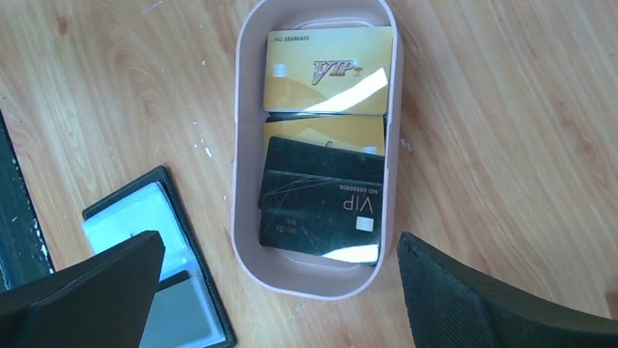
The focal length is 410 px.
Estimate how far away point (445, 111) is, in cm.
25.6
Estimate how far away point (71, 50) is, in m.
0.37
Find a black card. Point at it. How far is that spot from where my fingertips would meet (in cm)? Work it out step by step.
Where the fingertips would meet: at (275, 240), depth ≈ 14.9 cm
Black card: at (321, 210), depth ≈ 27.4 cm
Ahead = object depth - fingertip depth = 27.4 - 14.9 = 12.5 cm
Right of the fingertips ≈ 2.6 cm
Down from the fingertips ≈ -0.4 cm
Straight-line distance = √(ahead² + right² + down²) = √(12.5² + 2.6² + (-0.4)²) = 12.8 cm
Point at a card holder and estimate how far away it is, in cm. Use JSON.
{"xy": [185, 288], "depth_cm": 32.4}
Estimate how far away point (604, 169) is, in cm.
22.6
